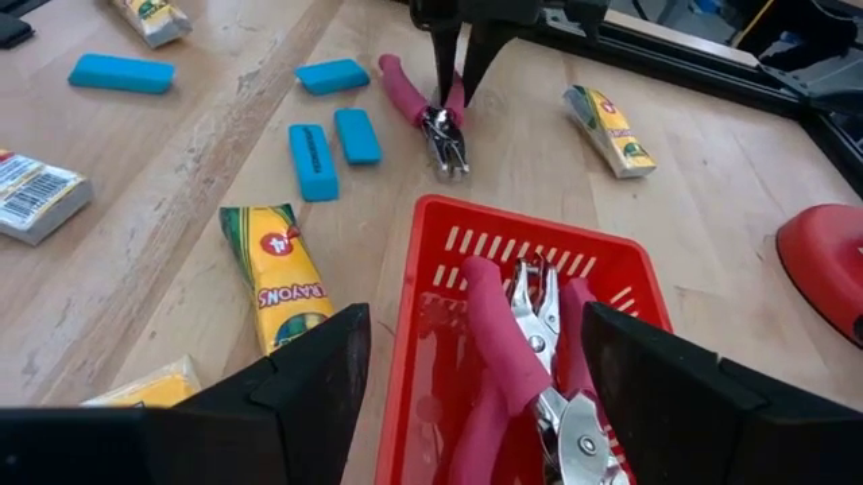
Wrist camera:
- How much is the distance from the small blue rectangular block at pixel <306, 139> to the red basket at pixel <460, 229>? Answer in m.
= 0.127
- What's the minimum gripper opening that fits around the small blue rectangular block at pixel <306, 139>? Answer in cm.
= 2.2
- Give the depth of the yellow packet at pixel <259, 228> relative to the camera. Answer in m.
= 0.208
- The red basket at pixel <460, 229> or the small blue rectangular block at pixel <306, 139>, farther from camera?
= small blue rectangular block
